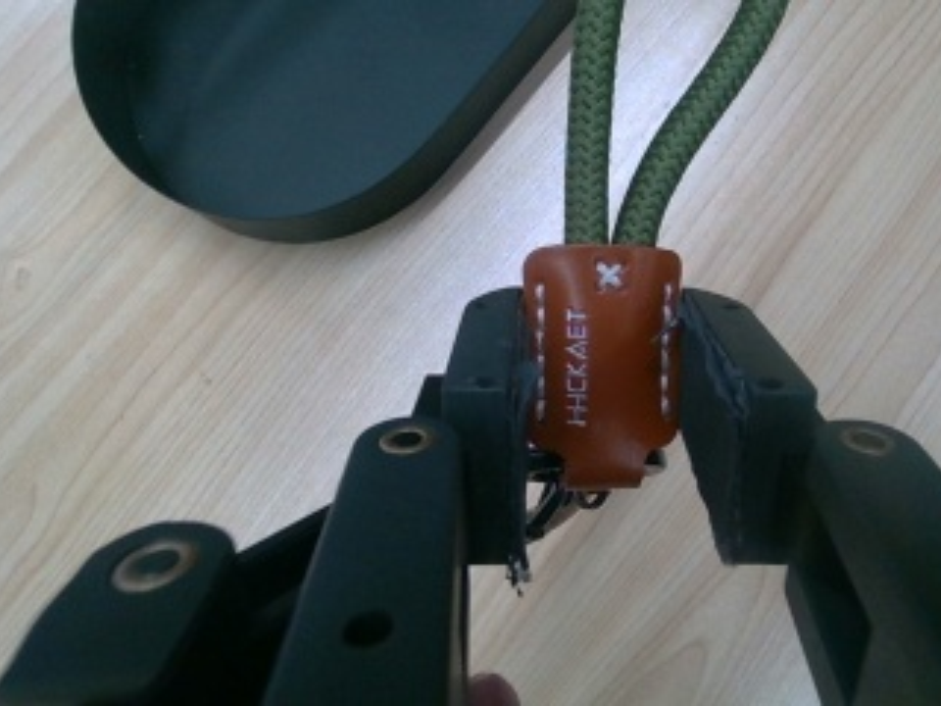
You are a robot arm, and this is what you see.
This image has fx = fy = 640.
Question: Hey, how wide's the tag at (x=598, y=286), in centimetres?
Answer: About 2.1 centimetres across.

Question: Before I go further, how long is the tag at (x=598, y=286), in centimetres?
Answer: That's around 3.6 centimetres.

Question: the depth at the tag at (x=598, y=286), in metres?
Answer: About 0.092 metres from the camera.

